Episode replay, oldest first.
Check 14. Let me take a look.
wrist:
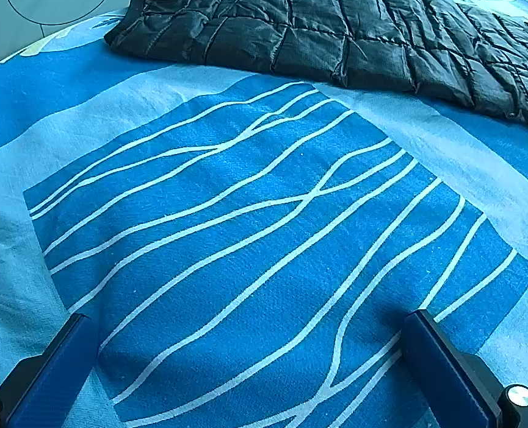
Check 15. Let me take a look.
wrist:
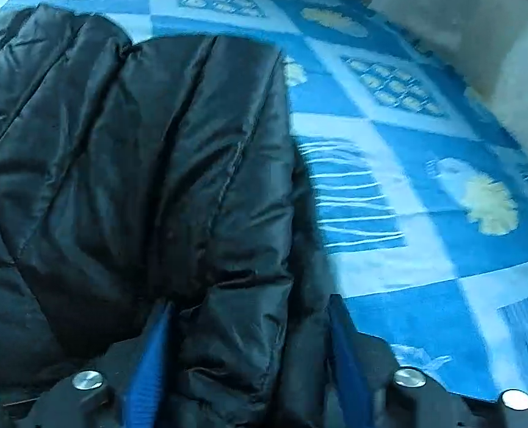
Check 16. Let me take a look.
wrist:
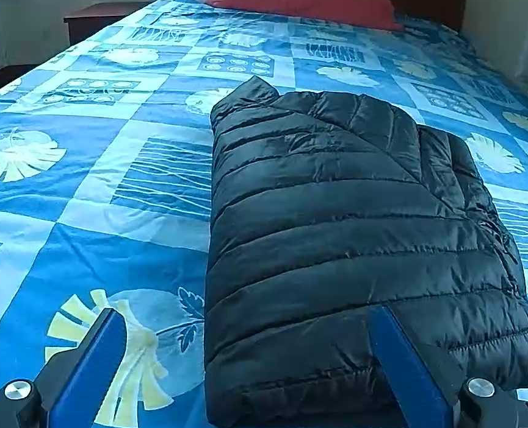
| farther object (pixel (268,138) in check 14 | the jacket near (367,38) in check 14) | jacket near (367,38) in check 14 |
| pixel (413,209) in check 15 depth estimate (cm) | 35.9 |
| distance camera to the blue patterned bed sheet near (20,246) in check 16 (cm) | 30.1 |
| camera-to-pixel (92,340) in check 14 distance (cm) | 9.1 |
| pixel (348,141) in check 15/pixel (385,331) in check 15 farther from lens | pixel (348,141) in check 15 |
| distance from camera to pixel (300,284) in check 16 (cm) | 21.9 |
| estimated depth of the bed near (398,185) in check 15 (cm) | 37.6 |
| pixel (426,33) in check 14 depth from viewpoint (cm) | 20.1 |
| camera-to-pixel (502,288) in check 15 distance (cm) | 32.8 |
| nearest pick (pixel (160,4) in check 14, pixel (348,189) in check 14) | pixel (348,189) in check 14 |
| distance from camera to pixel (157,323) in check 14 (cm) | 9.7 |
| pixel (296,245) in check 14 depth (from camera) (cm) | 11.5 |
